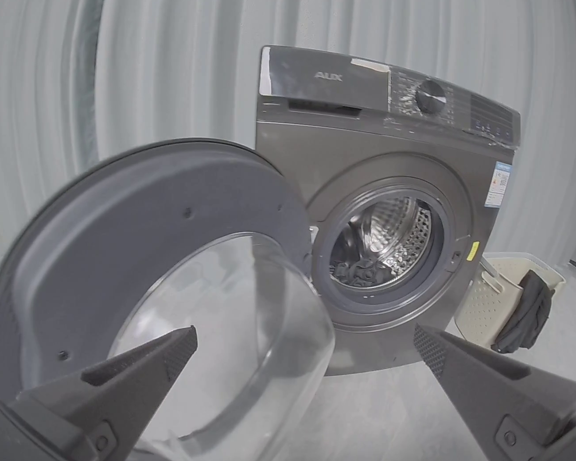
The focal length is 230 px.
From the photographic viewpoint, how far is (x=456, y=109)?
33.8cm

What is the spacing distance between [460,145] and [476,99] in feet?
0.35

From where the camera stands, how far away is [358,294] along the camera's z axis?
0.59m

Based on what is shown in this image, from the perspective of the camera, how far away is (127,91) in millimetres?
640

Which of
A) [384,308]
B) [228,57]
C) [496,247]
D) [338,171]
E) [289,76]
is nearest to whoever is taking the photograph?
[289,76]

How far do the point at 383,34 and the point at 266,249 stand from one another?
90.1 cm

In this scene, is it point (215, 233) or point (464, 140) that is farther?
point (464, 140)

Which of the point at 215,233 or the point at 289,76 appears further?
the point at 289,76

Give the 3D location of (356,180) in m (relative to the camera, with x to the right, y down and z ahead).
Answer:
(0.126, -0.092, 0.407)

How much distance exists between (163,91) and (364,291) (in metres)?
0.93

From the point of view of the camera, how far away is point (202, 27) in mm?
569

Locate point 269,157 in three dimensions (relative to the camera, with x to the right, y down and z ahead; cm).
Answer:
(-3.3, -12.3, 37.6)

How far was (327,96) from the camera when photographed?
32.4 centimetres

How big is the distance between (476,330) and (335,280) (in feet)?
2.31

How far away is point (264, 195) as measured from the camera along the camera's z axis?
0.24m

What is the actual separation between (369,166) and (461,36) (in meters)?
0.90

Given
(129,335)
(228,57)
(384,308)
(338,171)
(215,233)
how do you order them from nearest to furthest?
(129,335) → (215,233) → (338,171) → (384,308) → (228,57)

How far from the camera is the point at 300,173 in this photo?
1.279 ft

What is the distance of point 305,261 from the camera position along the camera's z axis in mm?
396

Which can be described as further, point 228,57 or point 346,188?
point 228,57

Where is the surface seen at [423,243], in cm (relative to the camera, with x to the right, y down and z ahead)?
(36.5, 4.0, 56.5)

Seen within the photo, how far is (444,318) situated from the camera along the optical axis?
0.59 meters

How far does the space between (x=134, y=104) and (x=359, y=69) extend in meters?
0.78
